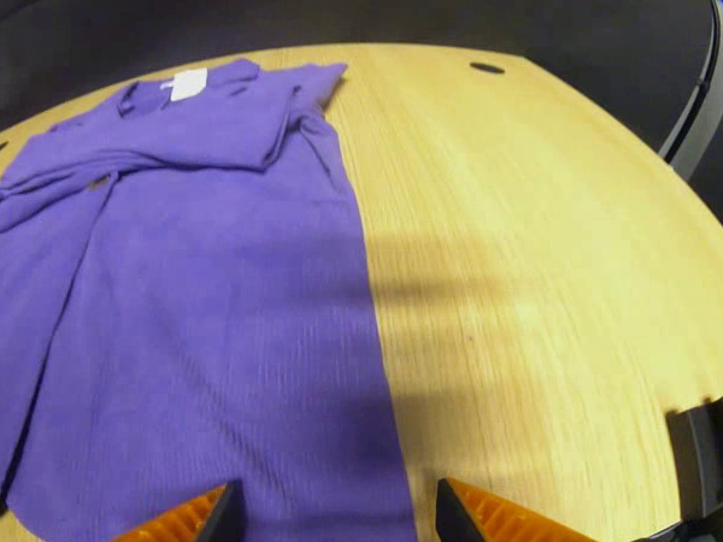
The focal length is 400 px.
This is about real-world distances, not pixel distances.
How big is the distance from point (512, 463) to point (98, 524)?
0.197 metres

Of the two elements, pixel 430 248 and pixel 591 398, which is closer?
pixel 591 398

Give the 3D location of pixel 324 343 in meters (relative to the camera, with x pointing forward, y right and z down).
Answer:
(0.183, -0.018, 0.040)

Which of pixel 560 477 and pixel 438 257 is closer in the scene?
pixel 560 477

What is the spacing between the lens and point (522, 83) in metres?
0.473

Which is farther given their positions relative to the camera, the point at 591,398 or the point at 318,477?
the point at 591,398

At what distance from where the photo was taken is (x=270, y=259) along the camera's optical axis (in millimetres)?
217

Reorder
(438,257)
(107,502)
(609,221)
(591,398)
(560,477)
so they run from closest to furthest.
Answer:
(107,502) → (560,477) → (591,398) → (438,257) → (609,221)

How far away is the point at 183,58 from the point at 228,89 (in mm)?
280

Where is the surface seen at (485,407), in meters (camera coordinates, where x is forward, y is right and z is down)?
(0.165, 0.060, 0.070)

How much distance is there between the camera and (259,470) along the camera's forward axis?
5.42 inches

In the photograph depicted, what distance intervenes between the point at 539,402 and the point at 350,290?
11.8cm

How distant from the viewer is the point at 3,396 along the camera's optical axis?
139 mm

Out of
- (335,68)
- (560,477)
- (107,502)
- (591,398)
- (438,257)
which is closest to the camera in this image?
(107,502)

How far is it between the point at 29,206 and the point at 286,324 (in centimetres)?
28.2

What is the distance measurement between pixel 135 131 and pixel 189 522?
370 mm

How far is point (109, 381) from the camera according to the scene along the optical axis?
0.159 meters

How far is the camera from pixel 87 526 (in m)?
0.105

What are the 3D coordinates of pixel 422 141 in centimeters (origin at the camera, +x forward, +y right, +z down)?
(32.1, 5.4, -13.0)

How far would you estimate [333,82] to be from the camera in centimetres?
37.7

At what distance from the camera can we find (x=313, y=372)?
172 mm

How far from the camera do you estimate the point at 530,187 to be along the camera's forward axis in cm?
28.4

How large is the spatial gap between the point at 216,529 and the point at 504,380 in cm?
14.8
